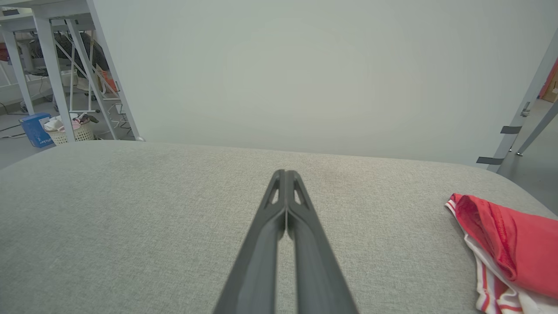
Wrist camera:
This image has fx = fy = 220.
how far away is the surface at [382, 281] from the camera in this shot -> 20.9 centimeters
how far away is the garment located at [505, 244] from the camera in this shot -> 20.2 centimeters
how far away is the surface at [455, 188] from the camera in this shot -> 34.5 centimeters
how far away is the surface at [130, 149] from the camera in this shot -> 48.8 centimeters
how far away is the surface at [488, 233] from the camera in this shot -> 21.4 centimeters
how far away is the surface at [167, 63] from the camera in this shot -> 66.0 centimeters
